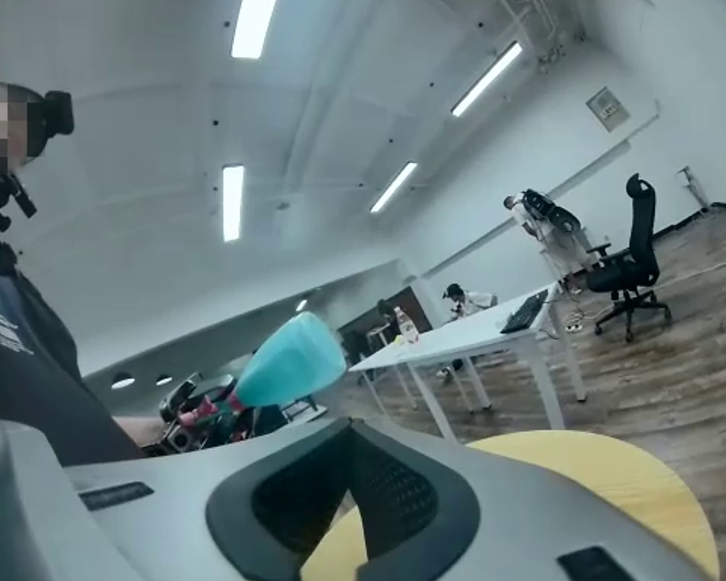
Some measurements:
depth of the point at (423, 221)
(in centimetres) 552 centimetres
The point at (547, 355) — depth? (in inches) 78 inches
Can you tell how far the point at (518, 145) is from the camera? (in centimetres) 335 centimetres
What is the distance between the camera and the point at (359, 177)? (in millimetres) 4357 millimetres
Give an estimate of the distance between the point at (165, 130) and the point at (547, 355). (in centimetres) 488 centimetres
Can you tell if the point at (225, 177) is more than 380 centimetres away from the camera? nope
